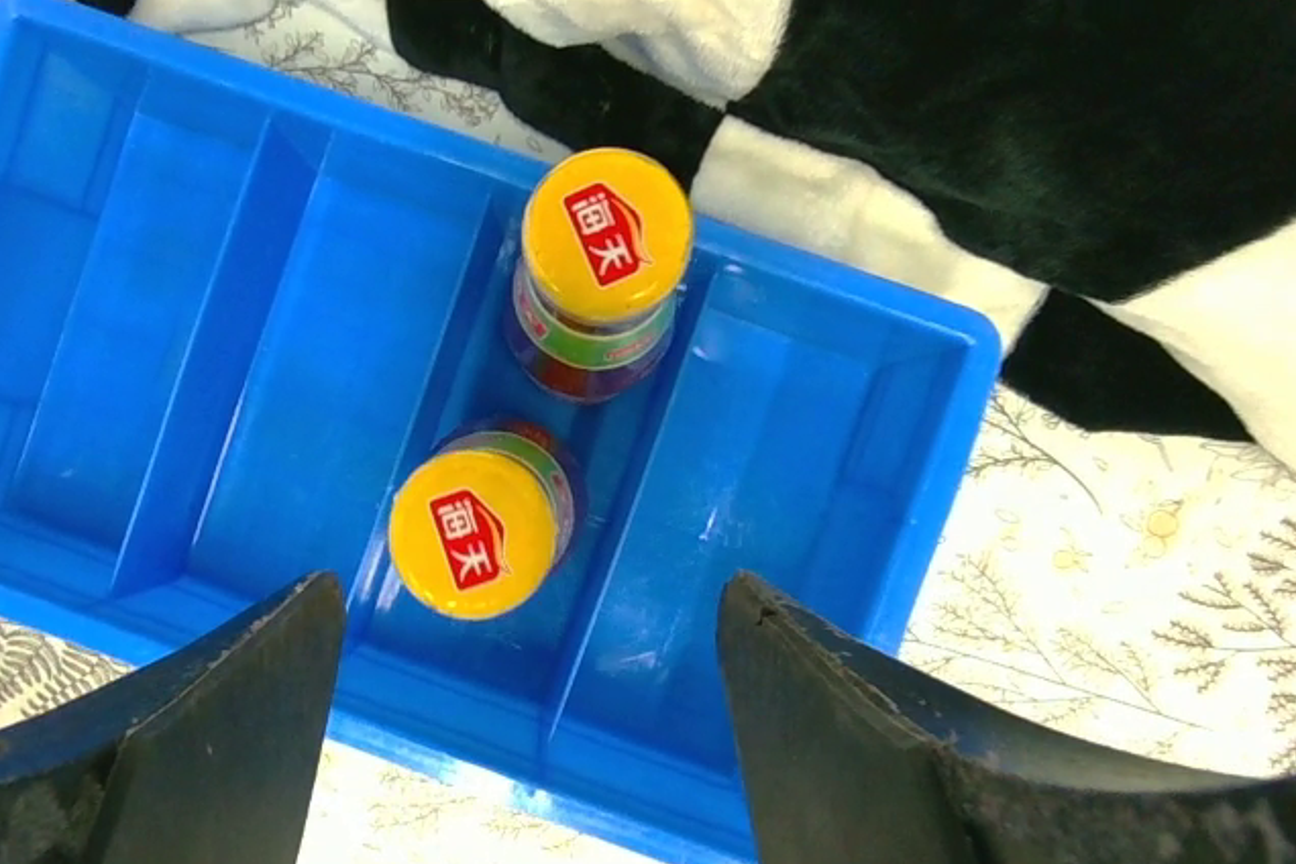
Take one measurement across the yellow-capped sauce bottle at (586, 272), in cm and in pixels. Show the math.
Real span ~ 3.1 cm
Opposite edges: (522, 256), (676, 294)
Apparent span = sqrt((676 - 522)**2 + (294 - 256)**2) = 159 px
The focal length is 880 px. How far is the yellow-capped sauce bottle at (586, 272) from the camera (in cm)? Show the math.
Depth = focal length * real span / apparent span = 880 * 3.1 / 159 = 17.2 cm
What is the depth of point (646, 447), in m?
0.338
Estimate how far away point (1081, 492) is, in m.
0.358
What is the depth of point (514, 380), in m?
0.360
